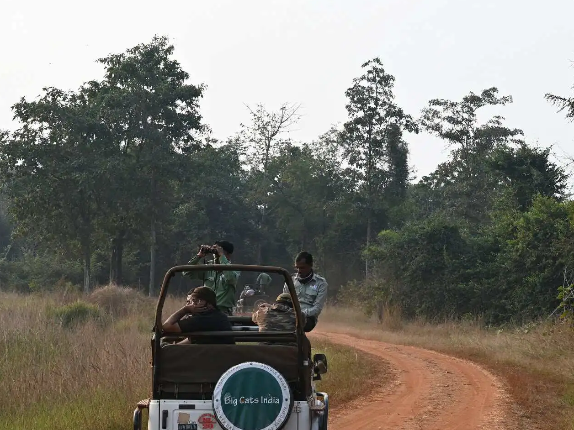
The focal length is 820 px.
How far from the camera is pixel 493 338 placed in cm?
2185

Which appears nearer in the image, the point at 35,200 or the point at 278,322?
the point at 278,322

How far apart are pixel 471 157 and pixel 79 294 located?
2461 centimetres

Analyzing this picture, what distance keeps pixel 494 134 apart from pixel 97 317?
3076 centimetres

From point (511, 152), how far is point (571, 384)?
63.9ft

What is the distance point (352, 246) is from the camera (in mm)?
47176

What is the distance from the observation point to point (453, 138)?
153ft

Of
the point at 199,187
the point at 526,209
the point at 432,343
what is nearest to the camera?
the point at 432,343

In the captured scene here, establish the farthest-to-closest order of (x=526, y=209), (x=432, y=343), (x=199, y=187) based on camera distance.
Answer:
1. (x=199, y=187)
2. (x=526, y=209)
3. (x=432, y=343)

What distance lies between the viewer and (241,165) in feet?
181

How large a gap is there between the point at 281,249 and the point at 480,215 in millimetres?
13155

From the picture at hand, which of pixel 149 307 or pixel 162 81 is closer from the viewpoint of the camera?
pixel 149 307

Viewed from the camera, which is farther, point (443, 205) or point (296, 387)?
point (443, 205)

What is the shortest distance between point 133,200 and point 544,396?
23.0 meters

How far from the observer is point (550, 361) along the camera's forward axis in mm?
16797

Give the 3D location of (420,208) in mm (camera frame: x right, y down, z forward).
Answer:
(7699, -373, 48019)

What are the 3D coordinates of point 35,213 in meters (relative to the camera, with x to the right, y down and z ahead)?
(-10.05, -0.07, 32.35)

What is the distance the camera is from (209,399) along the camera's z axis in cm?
590

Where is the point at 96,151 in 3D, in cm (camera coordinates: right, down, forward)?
(-764, -254, 3271)

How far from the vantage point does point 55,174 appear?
3186 centimetres

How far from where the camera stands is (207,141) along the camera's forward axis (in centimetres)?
3520

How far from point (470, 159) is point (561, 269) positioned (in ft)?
71.1

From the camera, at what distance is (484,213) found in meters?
42.4
